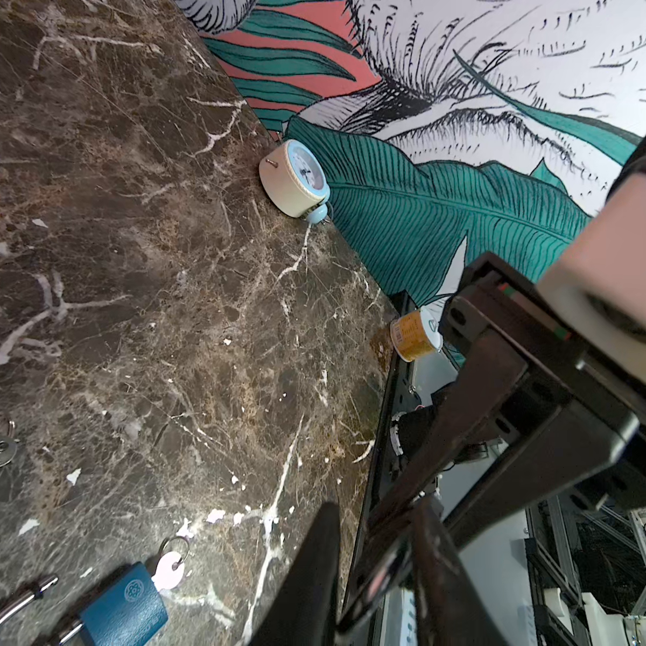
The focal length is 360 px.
lateral/vertical alignment correction for the blue padlock
In mm, please. Positive means right and up.
=> (-138, -148)
how far in front of the tool tip is the blue padlock, along the approach
In mm, please.
=> 49
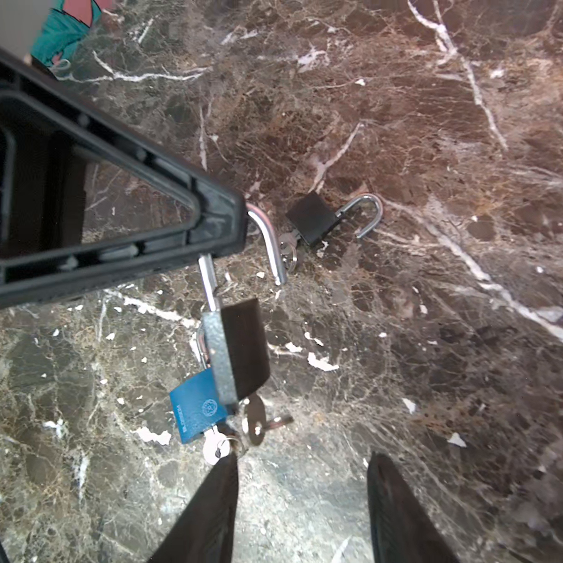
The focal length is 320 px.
how far in front of the tool tip is the blue padlock, along the approach
In mm, please.
=> 92
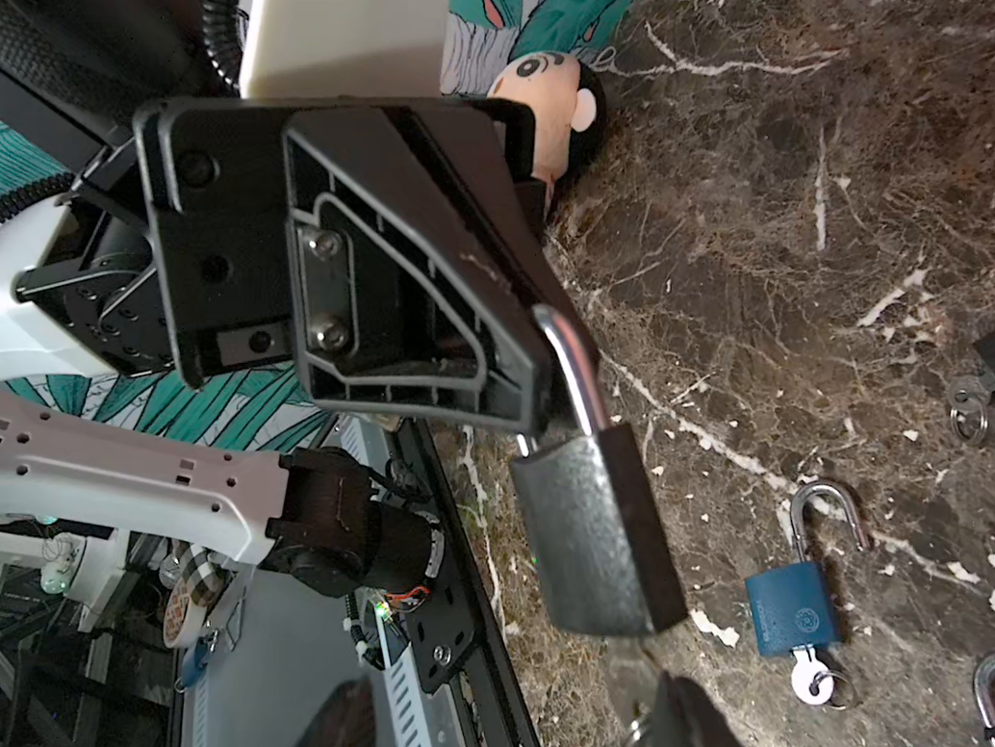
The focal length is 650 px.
how far in front of the tool tip is the black padlock at (583, 481), along the approach
In mm, please.
=> 16
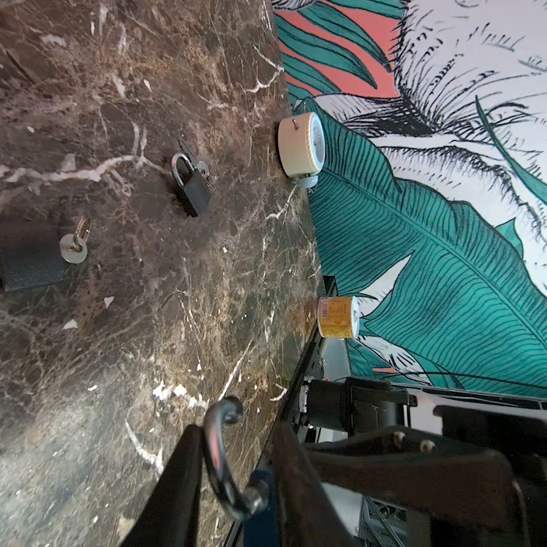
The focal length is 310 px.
how far in front of the tool tip is the padlock at (193, 190), along the approach
In mm, please.
=> 207
